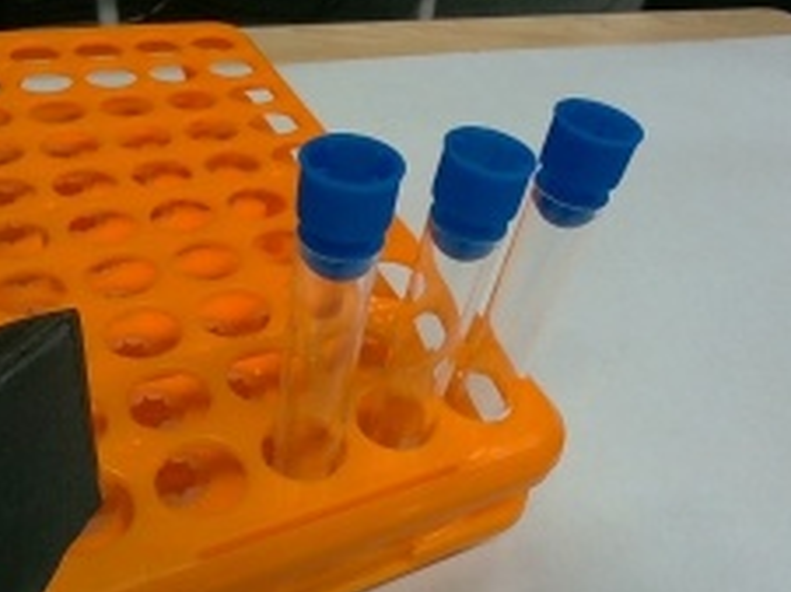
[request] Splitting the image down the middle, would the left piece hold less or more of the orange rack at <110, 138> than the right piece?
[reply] more
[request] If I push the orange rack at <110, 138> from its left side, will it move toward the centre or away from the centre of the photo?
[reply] toward the centre
